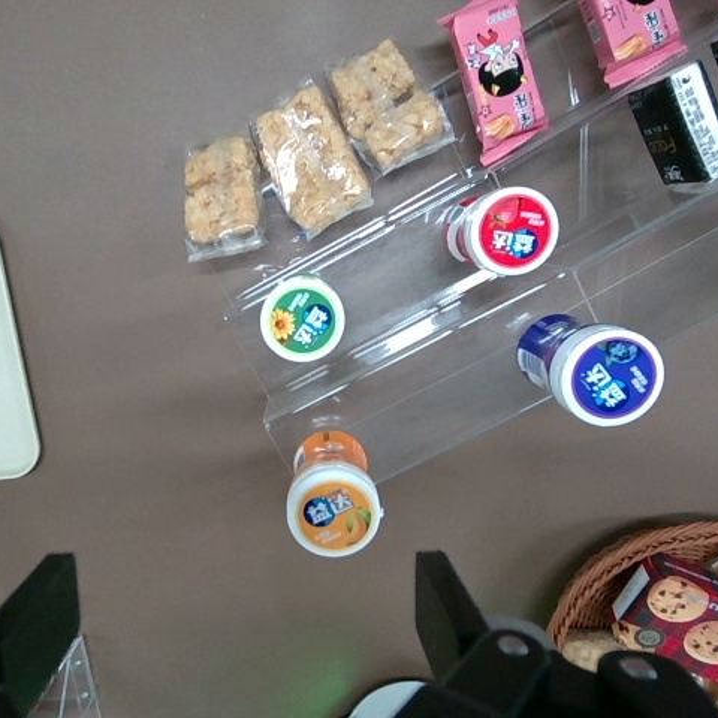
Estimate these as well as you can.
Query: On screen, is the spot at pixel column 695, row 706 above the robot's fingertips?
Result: no
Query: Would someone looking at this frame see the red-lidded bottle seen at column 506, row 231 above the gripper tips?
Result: yes
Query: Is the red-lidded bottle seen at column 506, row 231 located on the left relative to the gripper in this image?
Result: no
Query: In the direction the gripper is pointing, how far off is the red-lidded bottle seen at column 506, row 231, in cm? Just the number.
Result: 22
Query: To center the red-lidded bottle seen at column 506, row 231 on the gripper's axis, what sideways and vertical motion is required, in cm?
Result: 15 right, then 11 up
